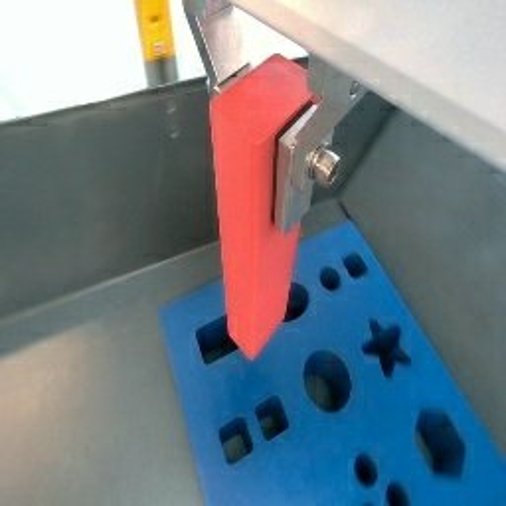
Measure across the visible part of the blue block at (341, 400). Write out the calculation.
True span ≈ 22.6 cm
Opposite edges: (198, 467), (435, 358)
Span in the image = √((435 - 198)² + (467 - 358)²) = 261 px
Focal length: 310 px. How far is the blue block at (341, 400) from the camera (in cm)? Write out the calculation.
Depth = focal length × true span / span in the image = 310 × 22.6 / 261 = 26.8 cm
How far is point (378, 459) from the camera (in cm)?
24.6
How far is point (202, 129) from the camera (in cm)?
32.7
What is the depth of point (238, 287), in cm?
17.2
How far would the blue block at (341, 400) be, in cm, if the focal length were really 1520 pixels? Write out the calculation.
Depth = focal length × true span / span in the image = 1520 × 22.6 / 261 = 131.6 cm
